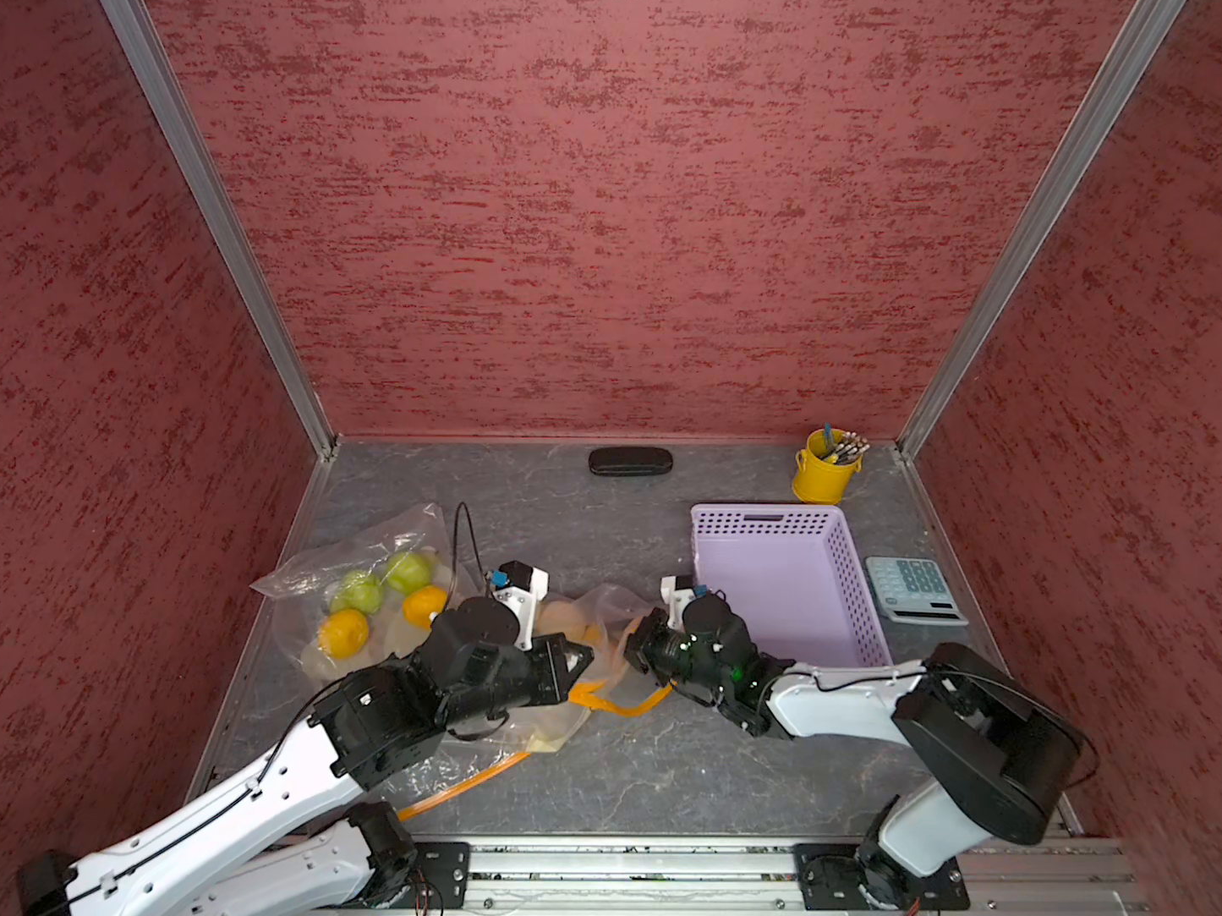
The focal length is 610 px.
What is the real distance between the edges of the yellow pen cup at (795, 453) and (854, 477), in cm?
10.7
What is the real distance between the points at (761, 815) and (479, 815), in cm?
37.0
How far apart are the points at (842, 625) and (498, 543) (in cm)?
58.7
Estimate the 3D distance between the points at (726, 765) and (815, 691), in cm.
30.2
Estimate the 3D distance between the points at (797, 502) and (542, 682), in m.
0.723
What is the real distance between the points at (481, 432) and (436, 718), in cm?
81.6
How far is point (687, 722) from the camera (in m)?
0.880
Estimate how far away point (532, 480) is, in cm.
117.0
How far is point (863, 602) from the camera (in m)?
0.929
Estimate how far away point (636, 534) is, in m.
1.092
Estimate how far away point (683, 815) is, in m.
0.803
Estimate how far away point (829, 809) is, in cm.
80.9
